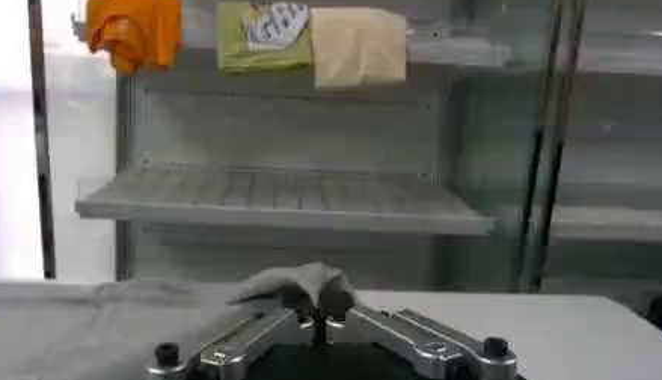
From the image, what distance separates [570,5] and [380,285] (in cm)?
88.7

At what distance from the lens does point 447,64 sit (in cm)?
106.6

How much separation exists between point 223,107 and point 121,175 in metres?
0.334

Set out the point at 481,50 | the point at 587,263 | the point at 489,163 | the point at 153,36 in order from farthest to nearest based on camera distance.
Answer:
the point at 587,263 → the point at 489,163 → the point at 481,50 → the point at 153,36

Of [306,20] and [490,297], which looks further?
[306,20]

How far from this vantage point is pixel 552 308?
1.805 ft

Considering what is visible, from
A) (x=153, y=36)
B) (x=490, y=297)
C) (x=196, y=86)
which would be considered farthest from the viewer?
(x=196, y=86)

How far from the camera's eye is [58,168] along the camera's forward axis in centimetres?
159.4

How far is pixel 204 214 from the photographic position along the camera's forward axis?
1056mm

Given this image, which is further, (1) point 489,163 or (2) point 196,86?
(2) point 196,86

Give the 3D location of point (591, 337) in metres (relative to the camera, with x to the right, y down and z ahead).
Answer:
(0.251, 0.142, 0.491)

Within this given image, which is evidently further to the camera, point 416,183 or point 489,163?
point 416,183

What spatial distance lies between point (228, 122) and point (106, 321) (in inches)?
39.84

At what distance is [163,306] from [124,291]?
0.052m

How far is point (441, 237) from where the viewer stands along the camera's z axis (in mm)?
1471

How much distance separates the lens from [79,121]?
1.571 meters

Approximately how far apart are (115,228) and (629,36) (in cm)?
156.9

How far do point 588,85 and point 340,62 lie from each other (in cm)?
84.5

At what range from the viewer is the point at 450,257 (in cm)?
142.2

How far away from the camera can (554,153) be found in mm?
995

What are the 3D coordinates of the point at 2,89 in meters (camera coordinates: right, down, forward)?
(-1.059, -0.323, 1.541)

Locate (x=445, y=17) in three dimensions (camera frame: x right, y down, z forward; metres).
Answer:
(0.317, -0.480, 1.412)

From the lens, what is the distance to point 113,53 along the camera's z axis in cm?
97.3
